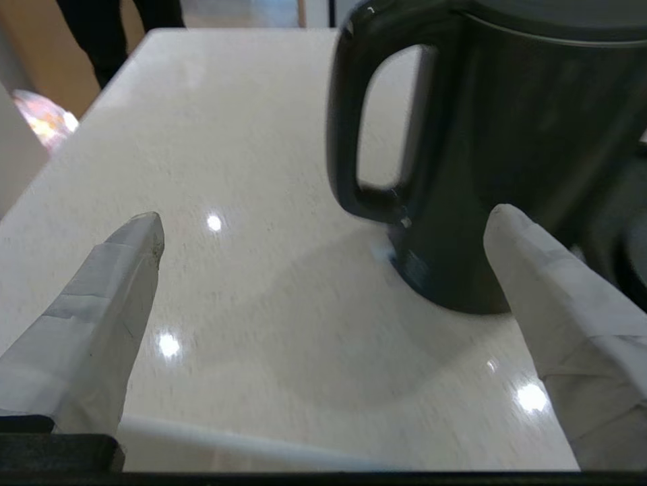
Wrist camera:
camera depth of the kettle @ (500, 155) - 25.3 cm
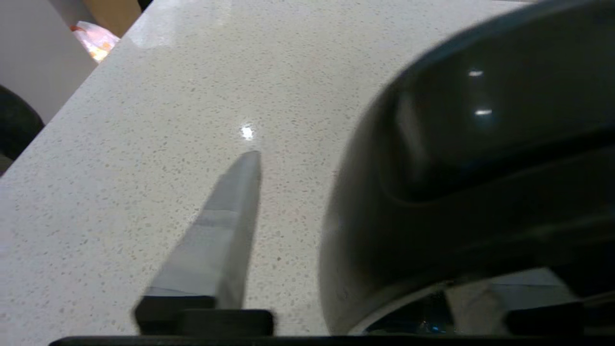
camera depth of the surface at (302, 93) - 36.6 cm
